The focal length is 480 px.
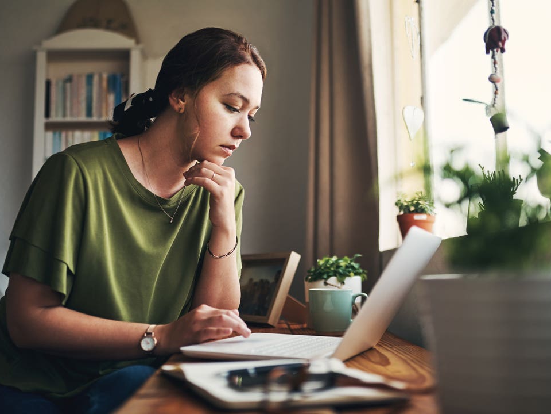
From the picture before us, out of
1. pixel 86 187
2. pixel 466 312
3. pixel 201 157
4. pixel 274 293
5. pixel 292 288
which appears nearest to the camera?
pixel 466 312

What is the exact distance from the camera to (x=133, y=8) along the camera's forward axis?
306 cm

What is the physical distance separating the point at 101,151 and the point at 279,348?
0.65 metres

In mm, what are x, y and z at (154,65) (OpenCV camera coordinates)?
(-772, -896, 2987)

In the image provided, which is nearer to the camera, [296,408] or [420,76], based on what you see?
[296,408]

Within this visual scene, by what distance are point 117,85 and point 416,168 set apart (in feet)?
9.05

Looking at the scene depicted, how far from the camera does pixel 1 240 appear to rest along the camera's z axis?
2925 mm

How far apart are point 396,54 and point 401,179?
1746 millimetres

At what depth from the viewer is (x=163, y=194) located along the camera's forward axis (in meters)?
1.18

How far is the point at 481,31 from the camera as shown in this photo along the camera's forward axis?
148 cm

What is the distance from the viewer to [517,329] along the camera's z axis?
323 millimetres

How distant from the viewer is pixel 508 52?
128cm

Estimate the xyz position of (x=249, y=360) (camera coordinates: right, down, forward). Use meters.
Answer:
(-0.03, 0.20, 0.63)

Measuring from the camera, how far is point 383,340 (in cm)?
95

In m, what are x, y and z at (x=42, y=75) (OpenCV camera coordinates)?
(-1.42, -0.80, 2.83)

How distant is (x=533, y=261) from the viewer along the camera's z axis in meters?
0.35

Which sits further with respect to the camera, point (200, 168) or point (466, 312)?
point (200, 168)

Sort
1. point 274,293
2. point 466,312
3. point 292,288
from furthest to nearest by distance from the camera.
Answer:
point 292,288 > point 274,293 > point 466,312

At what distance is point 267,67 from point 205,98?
1.89m

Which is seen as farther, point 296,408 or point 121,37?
point 121,37

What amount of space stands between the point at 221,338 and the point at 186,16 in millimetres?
2753

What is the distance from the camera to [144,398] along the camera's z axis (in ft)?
1.51

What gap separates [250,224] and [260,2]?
4.68ft
